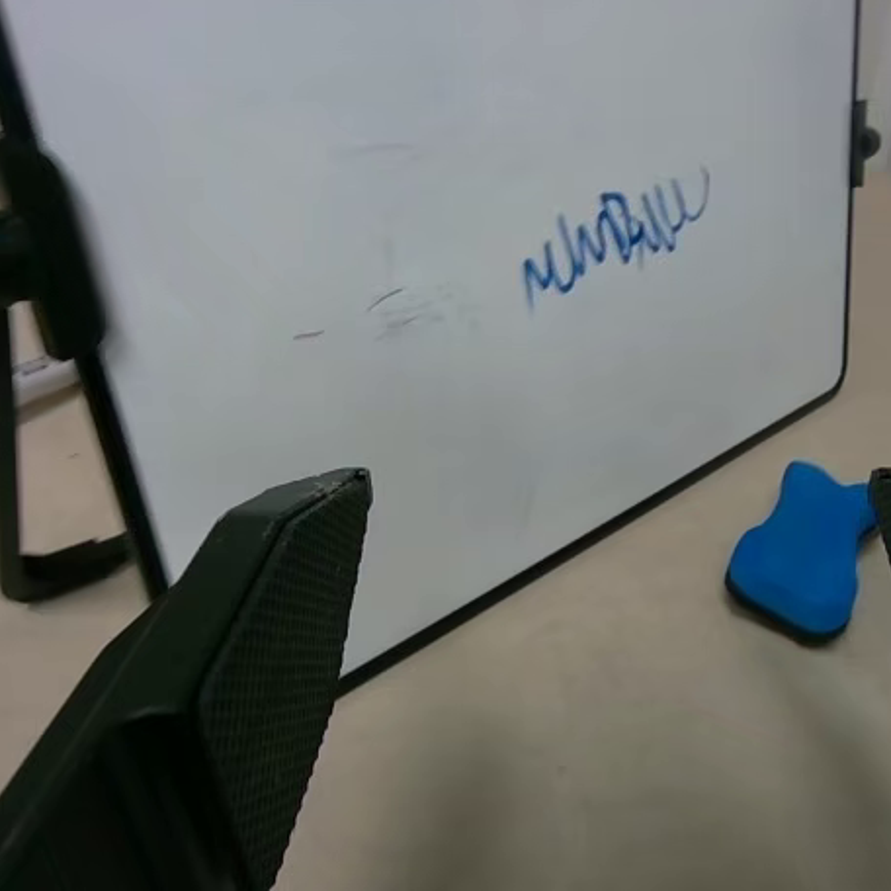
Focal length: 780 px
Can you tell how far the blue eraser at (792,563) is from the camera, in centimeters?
Approximately 20.6 centimeters
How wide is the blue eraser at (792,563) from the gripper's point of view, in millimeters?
Approximately 29 millimeters
